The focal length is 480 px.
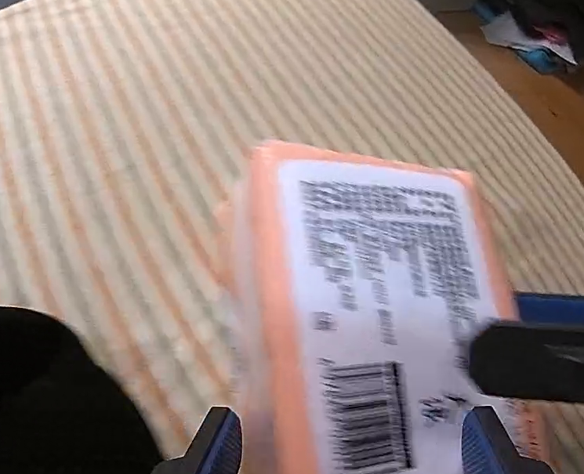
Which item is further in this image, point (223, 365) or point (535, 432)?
point (223, 365)

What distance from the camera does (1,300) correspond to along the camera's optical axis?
14.1cm

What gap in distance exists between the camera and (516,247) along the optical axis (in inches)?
8.09

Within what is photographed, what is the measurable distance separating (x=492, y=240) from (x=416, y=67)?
148 mm

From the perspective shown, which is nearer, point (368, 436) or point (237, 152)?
point (368, 436)

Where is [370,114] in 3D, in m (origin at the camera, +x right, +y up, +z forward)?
(0.036, 0.059, 0.224)

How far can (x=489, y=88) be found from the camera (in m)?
0.264

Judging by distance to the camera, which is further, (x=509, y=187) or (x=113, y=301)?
(x=509, y=187)

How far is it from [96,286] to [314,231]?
7.9cm

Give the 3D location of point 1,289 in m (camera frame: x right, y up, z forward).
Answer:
(-0.100, -0.015, 0.143)

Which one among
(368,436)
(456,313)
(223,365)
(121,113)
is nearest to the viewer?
(368,436)

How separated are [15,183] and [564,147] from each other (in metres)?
0.711

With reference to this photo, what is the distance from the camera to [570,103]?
2.349 feet

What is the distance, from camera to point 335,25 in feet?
0.835

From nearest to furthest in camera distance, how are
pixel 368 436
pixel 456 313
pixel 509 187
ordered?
pixel 368 436 < pixel 456 313 < pixel 509 187

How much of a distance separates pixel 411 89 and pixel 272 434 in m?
0.197

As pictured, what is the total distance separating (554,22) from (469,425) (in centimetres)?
81.1

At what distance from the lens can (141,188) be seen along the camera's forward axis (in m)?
0.175

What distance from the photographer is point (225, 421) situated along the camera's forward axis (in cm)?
10.5

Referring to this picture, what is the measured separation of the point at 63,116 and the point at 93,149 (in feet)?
0.080

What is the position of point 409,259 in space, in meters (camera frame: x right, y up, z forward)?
(0.032, -0.006, 0.129)

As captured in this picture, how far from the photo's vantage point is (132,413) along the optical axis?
13.0 centimetres

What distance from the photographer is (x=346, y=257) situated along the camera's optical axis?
0.124m
